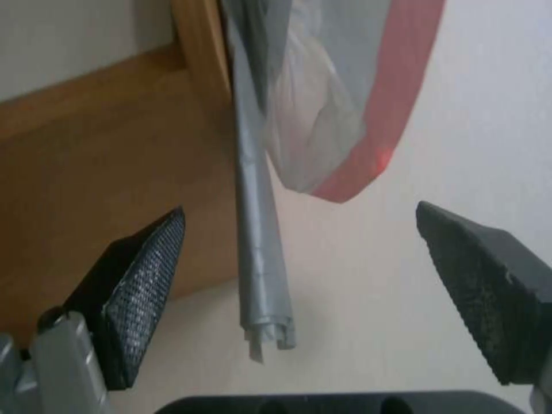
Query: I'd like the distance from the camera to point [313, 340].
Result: 38.5 centimetres
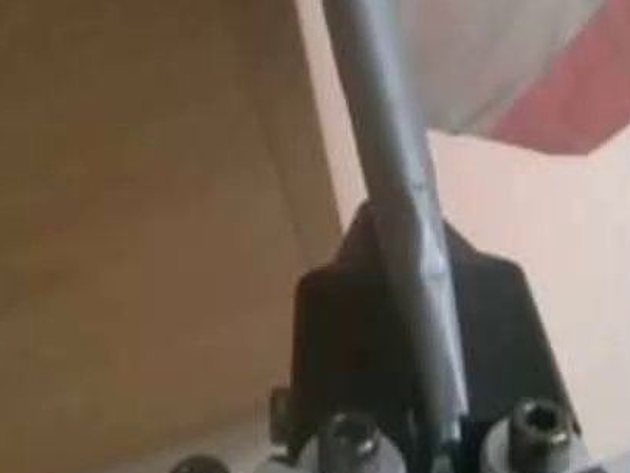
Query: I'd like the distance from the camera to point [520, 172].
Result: 41.1 centimetres
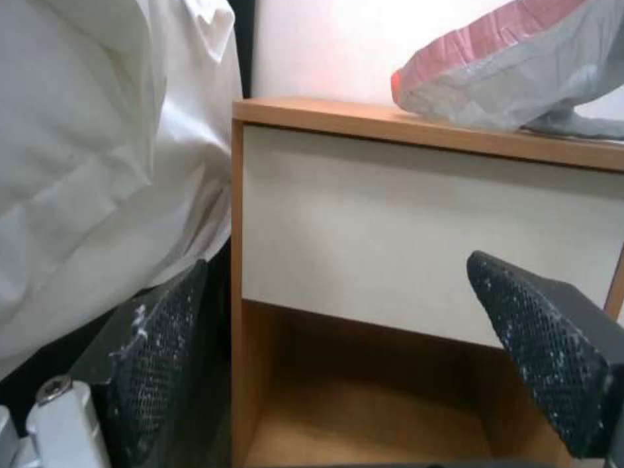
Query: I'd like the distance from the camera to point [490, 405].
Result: 53.9 centimetres
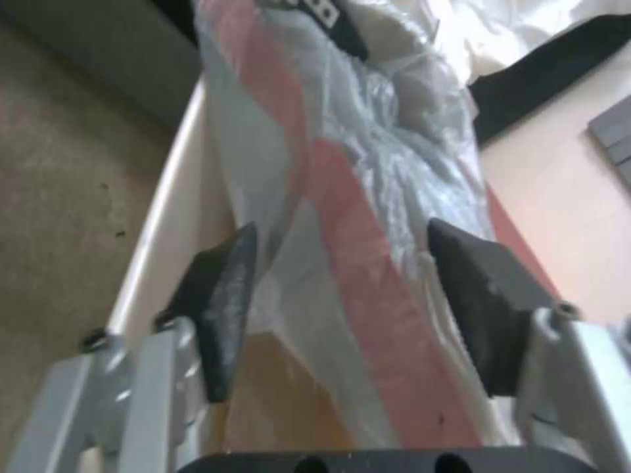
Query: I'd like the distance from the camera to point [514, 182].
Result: 66.3 centimetres
